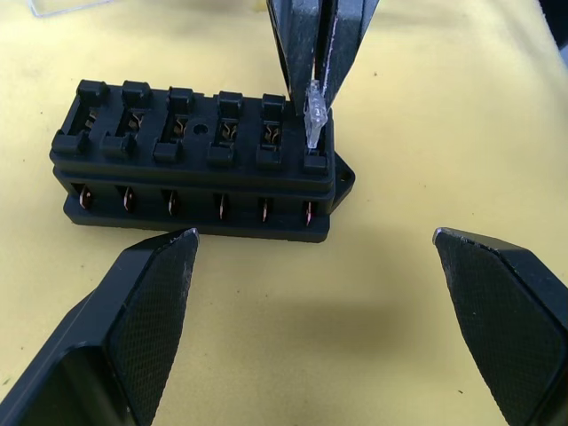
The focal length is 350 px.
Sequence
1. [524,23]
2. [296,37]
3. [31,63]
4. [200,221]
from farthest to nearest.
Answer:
[524,23]
[31,63]
[200,221]
[296,37]

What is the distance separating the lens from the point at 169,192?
0.115 metres

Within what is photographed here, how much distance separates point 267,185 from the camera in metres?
0.109

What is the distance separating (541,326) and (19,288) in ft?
0.459

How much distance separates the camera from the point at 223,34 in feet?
0.581

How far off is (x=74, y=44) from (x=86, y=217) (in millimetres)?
102

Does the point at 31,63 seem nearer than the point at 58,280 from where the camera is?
No

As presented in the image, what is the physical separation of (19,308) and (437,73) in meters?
0.203

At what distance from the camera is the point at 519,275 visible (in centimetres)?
6.7

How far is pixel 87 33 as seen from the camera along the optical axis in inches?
6.74

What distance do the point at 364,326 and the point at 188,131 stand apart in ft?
0.277

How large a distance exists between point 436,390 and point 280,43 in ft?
0.363

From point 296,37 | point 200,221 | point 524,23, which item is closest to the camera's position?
point 296,37

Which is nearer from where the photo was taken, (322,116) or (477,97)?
(322,116)

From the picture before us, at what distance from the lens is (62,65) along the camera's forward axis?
0.160 meters

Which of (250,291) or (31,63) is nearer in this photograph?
(250,291)

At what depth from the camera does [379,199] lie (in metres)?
0.136

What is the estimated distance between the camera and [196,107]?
0.120 m

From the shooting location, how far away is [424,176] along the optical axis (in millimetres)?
143

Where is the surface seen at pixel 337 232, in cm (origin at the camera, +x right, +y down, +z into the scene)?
(2.0, 0.9, 12.9)

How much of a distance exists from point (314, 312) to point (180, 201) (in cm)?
5.8

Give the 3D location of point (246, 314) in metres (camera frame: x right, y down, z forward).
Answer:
(-0.012, 0.034, 0.112)

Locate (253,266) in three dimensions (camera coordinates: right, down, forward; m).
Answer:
(-0.010, 0.020, 0.121)
